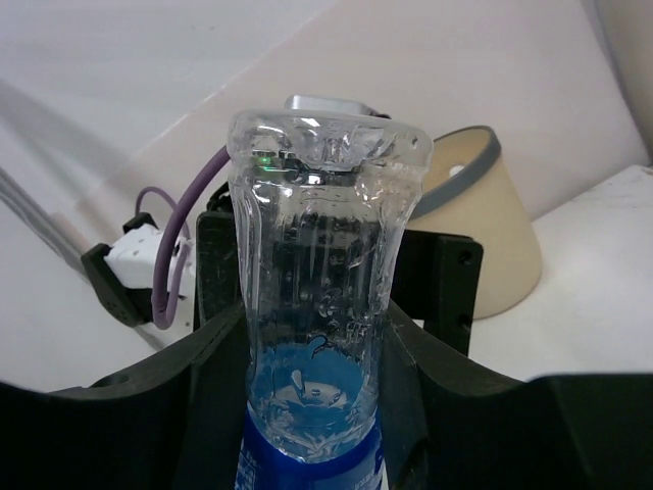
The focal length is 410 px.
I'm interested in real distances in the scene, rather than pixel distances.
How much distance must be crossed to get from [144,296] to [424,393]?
0.493m

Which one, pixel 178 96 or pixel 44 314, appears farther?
pixel 44 314

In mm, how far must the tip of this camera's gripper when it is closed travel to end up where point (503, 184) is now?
510

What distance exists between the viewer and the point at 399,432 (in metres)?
0.084

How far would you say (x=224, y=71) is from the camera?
0.728m

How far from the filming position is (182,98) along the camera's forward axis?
29.34 inches

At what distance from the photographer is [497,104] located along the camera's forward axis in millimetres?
742

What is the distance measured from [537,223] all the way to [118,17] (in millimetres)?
852

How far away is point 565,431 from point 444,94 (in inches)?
31.09

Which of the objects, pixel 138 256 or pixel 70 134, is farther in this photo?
pixel 70 134

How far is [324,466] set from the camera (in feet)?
0.383

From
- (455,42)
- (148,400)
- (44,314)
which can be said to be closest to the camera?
(148,400)

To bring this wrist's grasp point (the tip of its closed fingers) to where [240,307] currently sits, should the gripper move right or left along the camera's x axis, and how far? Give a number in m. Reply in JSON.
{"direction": "left", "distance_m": 0.022}

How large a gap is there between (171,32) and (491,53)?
1.861 feet

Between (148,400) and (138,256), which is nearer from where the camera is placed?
(148,400)

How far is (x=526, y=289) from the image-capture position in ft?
2.075

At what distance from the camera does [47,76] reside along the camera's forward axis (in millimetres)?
727

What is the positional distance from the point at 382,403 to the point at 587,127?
842mm

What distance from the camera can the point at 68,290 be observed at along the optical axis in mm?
839

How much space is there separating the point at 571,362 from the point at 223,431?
0.531 metres

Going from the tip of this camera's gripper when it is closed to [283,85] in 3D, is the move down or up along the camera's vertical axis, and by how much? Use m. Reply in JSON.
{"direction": "up", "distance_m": 0.317}

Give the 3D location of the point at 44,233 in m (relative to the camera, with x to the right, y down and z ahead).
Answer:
(-0.558, -0.029, 0.783)

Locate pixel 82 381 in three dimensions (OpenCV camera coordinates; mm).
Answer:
(-576, 311, 932)

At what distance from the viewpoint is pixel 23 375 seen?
0.930 meters

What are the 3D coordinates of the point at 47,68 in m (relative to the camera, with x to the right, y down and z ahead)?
(-0.509, -0.324, 0.722)

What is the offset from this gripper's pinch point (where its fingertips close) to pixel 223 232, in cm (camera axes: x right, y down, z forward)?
(-4.4, -2.7, 4.0)

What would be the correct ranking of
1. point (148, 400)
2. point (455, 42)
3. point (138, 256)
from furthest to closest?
point (455, 42)
point (138, 256)
point (148, 400)
